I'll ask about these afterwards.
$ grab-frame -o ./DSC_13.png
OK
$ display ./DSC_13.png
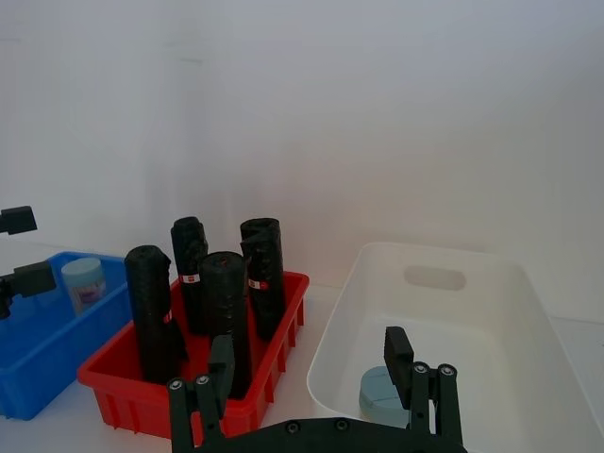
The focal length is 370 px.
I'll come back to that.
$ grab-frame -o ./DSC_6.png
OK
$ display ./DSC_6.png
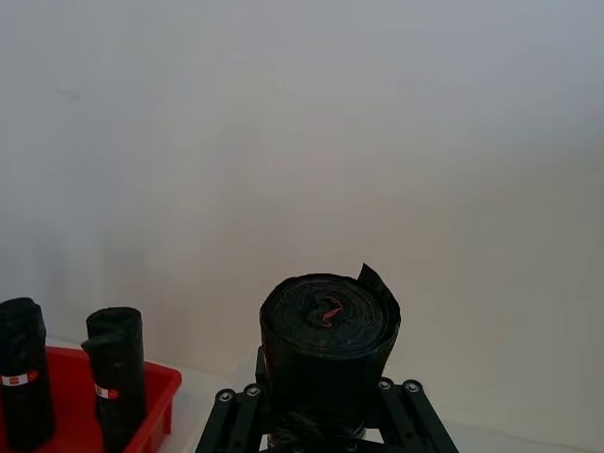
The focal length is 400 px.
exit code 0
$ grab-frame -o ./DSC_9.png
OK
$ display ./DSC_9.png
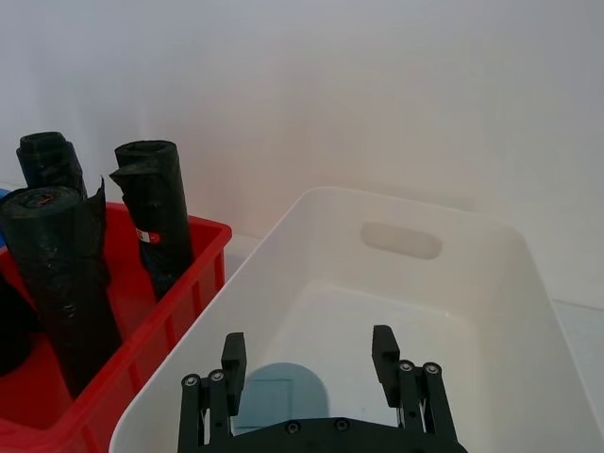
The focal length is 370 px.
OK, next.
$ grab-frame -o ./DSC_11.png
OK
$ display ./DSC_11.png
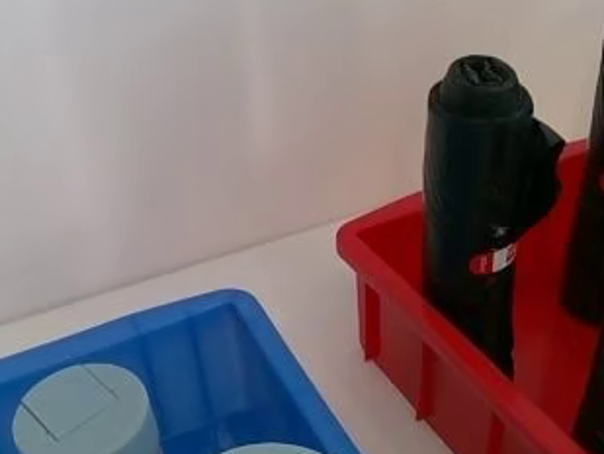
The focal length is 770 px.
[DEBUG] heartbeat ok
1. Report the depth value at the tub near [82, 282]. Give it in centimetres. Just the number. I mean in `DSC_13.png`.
50.3
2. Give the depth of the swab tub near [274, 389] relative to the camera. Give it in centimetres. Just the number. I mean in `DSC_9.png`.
29.2
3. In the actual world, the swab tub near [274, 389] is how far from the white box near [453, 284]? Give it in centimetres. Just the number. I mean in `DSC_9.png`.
19.2
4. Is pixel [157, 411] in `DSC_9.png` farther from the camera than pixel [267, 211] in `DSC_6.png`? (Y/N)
N
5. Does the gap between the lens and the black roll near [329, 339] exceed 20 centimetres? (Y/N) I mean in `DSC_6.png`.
N
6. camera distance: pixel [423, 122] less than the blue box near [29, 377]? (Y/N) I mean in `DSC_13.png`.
N
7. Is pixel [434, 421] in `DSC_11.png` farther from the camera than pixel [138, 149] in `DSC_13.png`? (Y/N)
N
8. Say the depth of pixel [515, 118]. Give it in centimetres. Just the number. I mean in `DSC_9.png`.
33.4
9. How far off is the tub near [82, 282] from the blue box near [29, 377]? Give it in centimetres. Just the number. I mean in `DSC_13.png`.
15.7
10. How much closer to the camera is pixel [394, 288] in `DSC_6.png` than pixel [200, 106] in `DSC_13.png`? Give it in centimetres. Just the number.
9.5
